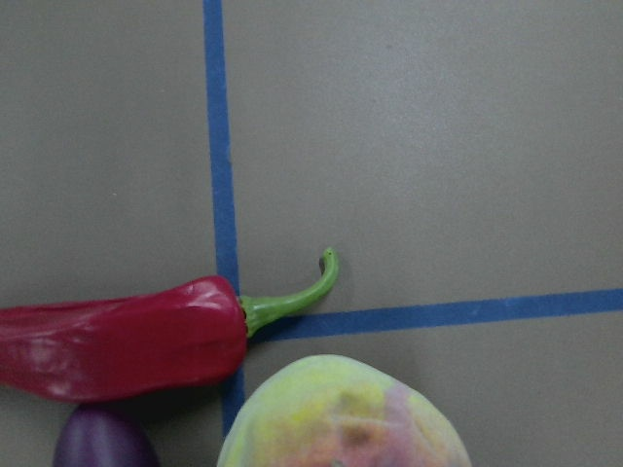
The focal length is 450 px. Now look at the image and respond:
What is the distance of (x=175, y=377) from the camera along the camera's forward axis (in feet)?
0.569

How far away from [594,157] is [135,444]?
0.798ft

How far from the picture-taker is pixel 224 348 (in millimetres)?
176

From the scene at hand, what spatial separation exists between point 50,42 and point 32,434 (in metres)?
0.193

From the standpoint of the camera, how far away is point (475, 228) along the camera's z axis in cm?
21.1

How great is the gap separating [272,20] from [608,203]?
7.55 inches

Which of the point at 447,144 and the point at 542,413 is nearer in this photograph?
the point at 542,413

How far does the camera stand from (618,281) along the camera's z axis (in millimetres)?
205

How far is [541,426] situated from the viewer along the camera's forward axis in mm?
190

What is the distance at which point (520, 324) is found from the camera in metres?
0.200

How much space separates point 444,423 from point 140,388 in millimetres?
111

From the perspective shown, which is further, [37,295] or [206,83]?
[206,83]

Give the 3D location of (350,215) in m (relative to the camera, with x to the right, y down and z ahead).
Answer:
(0.019, -0.008, 0.212)

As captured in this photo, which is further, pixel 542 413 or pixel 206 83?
pixel 206 83

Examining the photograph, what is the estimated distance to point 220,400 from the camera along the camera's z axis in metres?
0.193

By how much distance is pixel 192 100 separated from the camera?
22.7 centimetres

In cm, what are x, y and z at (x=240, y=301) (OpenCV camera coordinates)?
(-2.9, 2.8, 18.6)

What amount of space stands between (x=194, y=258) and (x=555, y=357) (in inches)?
6.55

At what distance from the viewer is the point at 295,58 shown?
0.766ft

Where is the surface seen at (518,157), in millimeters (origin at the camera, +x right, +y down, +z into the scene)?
(102, -37, 220)

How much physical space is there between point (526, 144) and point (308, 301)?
0.133 m
